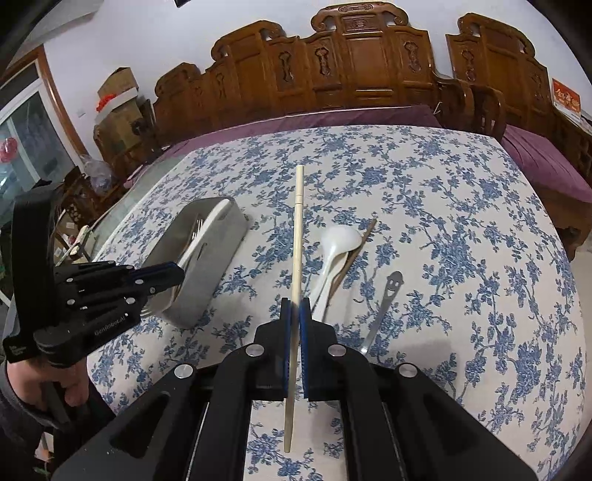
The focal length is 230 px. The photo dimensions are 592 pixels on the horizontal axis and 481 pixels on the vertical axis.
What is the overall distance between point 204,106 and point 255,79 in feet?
1.56

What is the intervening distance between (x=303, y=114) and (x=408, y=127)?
2.494 ft

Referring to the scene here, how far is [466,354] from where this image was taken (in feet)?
0.53

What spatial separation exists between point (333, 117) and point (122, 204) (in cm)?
101.6

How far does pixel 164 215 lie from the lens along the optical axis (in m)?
0.50

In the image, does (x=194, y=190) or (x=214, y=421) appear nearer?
(x=214, y=421)

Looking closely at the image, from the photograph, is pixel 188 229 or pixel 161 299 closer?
pixel 161 299

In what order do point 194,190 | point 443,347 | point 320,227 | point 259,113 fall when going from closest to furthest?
point 443,347
point 320,227
point 194,190
point 259,113

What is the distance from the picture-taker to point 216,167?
1.959 ft

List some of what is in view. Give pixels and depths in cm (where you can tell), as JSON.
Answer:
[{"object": "metal tray", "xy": [211, 285], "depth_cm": 29.4}, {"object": "cream chopstick", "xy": [298, 237]}, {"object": "brown chopstick", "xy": [353, 257], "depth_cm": 27.9}, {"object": "fork", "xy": [199, 225]}]

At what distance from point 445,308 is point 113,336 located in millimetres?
296

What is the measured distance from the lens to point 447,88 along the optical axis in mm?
557

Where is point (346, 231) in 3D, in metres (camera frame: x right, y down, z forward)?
(0.066, -0.024, 0.284)

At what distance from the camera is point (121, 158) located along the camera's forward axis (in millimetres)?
1371

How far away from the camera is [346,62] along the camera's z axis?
0.88 m

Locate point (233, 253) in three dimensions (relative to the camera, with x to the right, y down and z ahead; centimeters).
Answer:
(-9.2, 0.5, 33.6)

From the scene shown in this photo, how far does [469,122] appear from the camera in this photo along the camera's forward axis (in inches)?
17.58

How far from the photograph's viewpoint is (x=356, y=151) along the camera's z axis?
1.499ft
